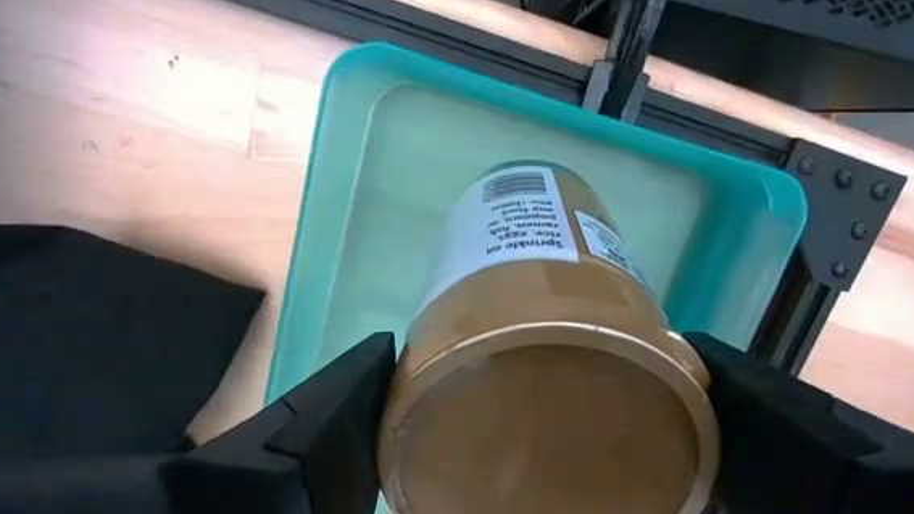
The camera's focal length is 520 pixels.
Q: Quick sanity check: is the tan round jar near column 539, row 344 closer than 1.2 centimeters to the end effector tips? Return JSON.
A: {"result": false}
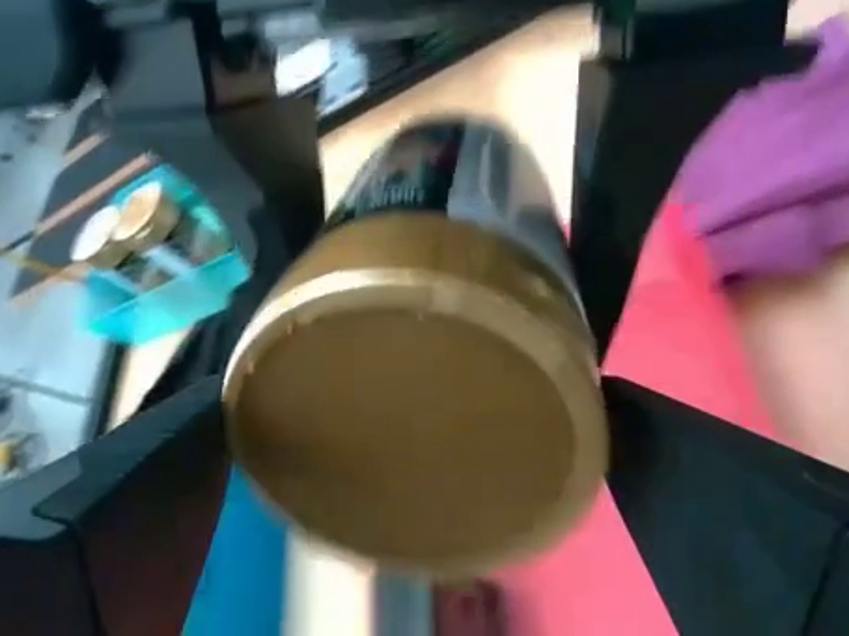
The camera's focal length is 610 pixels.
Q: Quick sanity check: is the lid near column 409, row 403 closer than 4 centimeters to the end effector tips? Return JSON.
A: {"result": true}
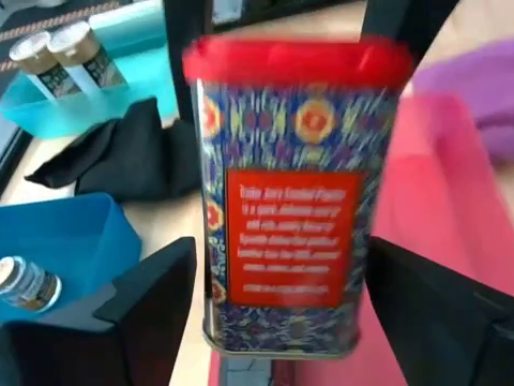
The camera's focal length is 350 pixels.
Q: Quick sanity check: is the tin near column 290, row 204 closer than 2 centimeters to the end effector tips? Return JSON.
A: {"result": false}
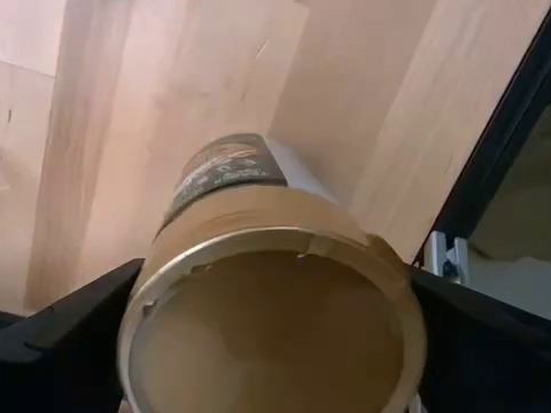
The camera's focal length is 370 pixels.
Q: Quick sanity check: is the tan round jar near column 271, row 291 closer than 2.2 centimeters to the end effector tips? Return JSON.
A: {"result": false}
